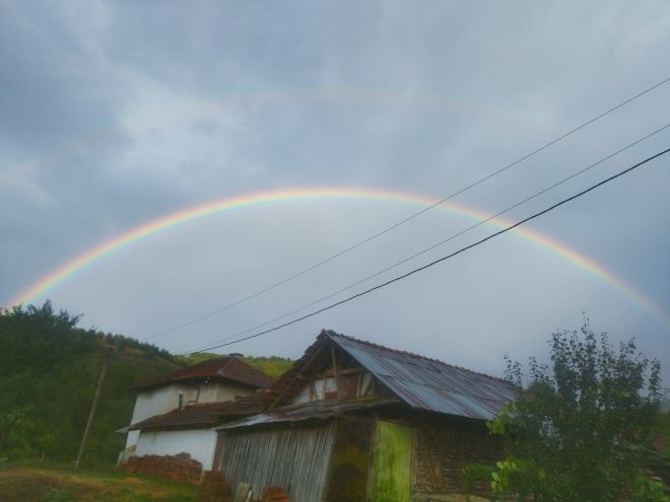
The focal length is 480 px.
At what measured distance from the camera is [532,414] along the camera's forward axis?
7398 mm

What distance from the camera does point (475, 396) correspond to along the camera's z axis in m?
17.2

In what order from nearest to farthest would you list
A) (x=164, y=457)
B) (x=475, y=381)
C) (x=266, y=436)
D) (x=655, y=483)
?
(x=655, y=483) → (x=266, y=436) → (x=475, y=381) → (x=164, y=457)

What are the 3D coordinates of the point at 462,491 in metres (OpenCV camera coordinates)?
(3.68, 6.94, 13.98)

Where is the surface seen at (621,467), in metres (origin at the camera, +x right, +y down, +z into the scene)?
(3.75, 2.83, 6.34)

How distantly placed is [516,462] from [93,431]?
1359 inches

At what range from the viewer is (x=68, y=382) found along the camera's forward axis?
118ft

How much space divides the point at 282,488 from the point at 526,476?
9177 mm

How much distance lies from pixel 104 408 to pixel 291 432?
28.9m

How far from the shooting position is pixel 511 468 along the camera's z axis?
6.94 meters

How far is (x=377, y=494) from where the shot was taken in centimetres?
1240

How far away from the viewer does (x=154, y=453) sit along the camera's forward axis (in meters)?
25.8

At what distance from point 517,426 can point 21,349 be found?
3189 centimetres

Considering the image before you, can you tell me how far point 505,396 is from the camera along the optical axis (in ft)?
64.2

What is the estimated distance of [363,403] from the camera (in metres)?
13.4

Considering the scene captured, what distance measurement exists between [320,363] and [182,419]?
37.7ft

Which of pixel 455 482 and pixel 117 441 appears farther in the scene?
pixel 117 441

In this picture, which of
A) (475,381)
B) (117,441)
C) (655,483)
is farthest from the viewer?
(117,441)

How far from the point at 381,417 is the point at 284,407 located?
573cm

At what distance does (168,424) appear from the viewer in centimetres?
2497

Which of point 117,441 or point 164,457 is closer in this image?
point 164,457

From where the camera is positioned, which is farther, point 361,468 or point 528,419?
point 361,468

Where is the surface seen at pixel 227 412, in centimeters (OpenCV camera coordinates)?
(-442, 666, 2000)
